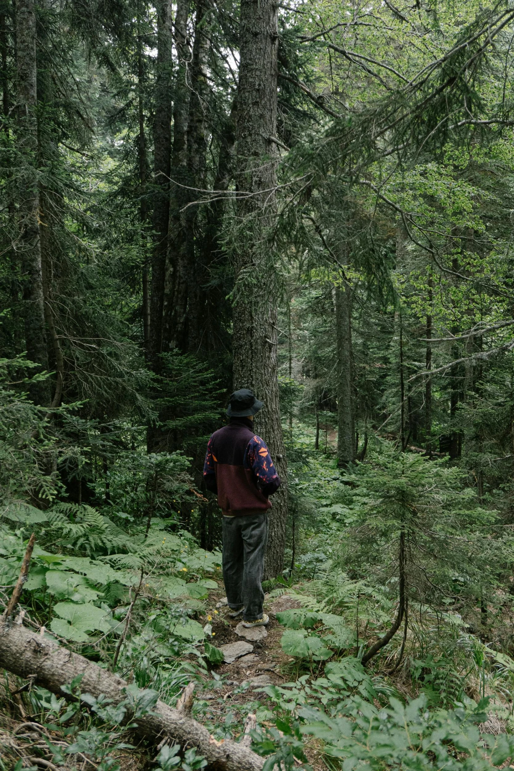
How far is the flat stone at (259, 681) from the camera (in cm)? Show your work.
Opposite edges: (242, 687), (270, 678)
Real size: about 24.4 cm
Apparent size = sqrt((270 - 242)^2 + (687 - 678)^2) = 29 px
Focal length: about 470 px
Depth = focal length * real size / apparent size = 470 * 24.4 / 29 = 395.4 cm
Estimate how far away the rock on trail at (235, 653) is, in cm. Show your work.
Opposite edges: (223, 658), (253, 646)
Real size: about 30.0 cm
Apparent size = sqrt((253 - 223)^2 + (658 - 646)^2) = 32 px
Depth = focal length * real size / apparent size = 470 * 30.0 / 32 = 440.6 cm
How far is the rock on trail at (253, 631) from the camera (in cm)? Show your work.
Opposite edges: (234, 630), (267, 635)
Real size: about 32.9 cm
Apparent size = sqrt((267 - 234)^2 + (635 - 630)^2) = 33 px
Depth = focal length * real size / apparent size = 470 * 32.9 / 33 = 468.6 cm
